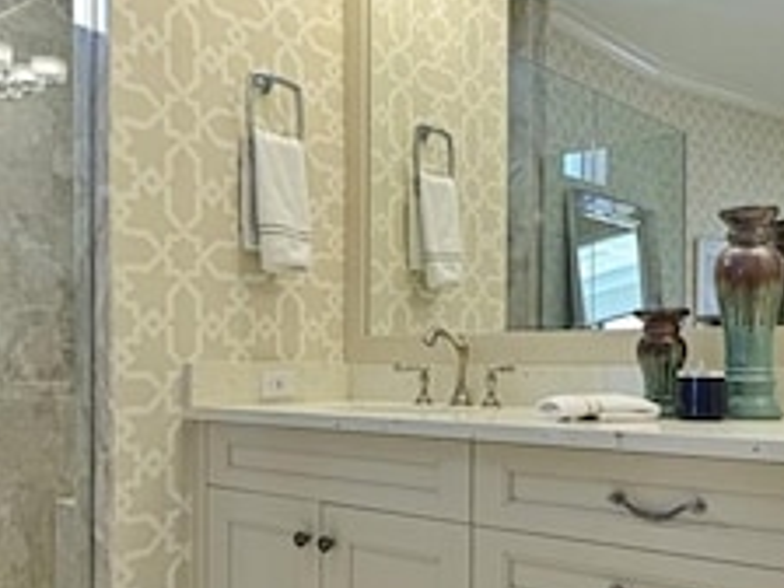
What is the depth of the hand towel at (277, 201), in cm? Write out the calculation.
Opposite edges: (278, 133), (277, 274)
Real size ≈ 33.9 cm
Size in pixels = √((278 − 277)² + (274 − 133)²) = 141 px
Focal length ≈ 920 px
Distance = focal length × real size ÷ size in pixels = 920 × 33.9 ÷ 141 = 221.2 cm
